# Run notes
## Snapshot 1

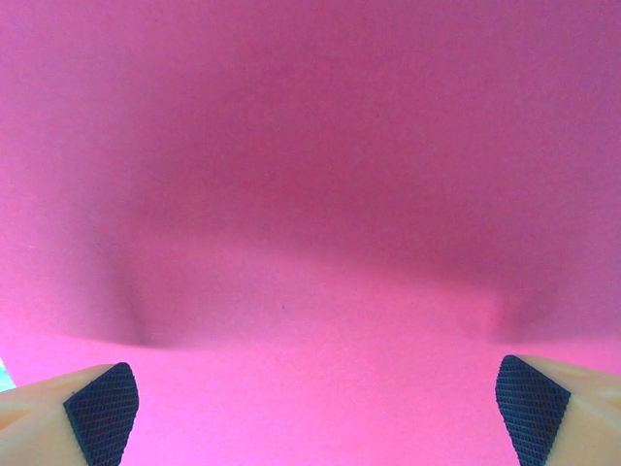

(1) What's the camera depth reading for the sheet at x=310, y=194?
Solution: In camera coordinates, the sheet at x=310, y=194 has a depth of 9.1 centimeters.
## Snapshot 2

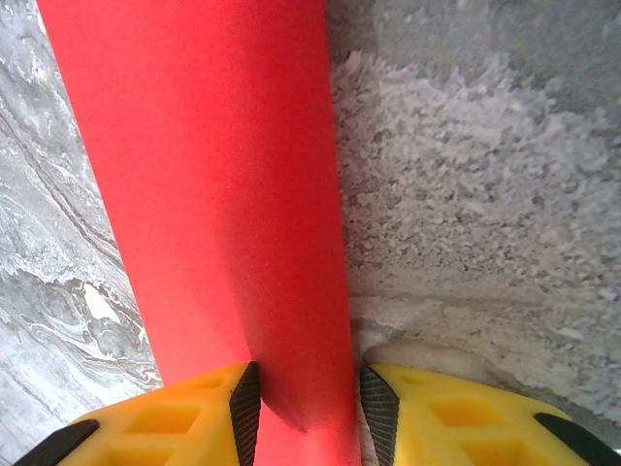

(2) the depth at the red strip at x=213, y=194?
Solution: The red strip at x=213, y=194 sits 8.6 centimeters from the camera.
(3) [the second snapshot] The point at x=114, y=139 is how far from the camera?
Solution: The distance from the camera to the point at x=114, y=139 is 10.2 centimeters.
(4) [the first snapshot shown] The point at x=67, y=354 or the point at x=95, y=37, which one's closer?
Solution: Depth-wise, of the point at x=95, y=37 and the point at x=67, y=354, the nearer is the point at x=95, y=37.
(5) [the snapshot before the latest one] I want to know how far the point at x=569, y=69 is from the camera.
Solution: The distance from the camera to the point at x=569, y=69 is 8.0 centimeters.
